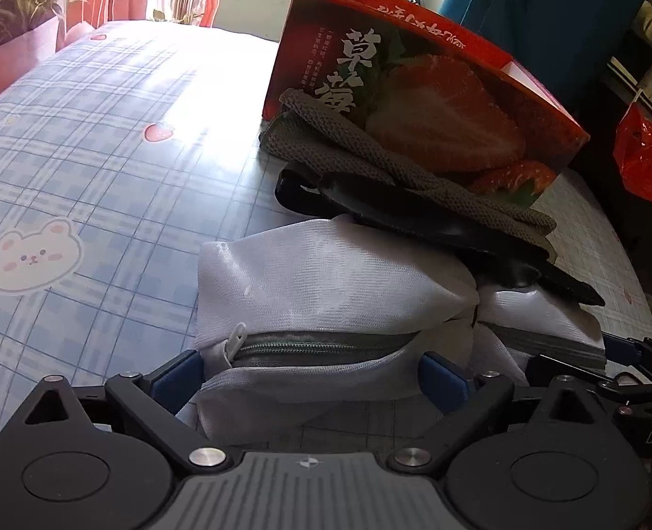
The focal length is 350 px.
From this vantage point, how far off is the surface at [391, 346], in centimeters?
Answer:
13.8 cm
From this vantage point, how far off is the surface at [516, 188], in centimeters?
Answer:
32.8 cm
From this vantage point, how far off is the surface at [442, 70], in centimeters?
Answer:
24.1 cm
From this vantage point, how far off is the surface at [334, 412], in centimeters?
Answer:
16.6 cm
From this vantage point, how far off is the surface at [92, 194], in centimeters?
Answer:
19.5 cm
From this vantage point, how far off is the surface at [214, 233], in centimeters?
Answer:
21.0 cm
